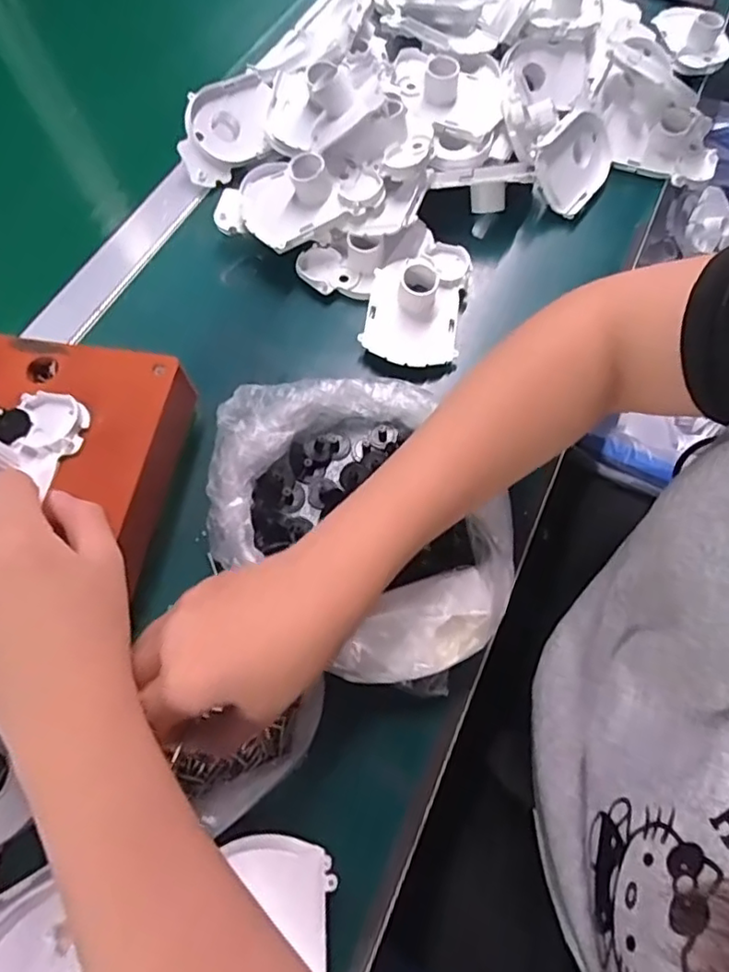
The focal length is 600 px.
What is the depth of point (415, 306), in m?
0.42
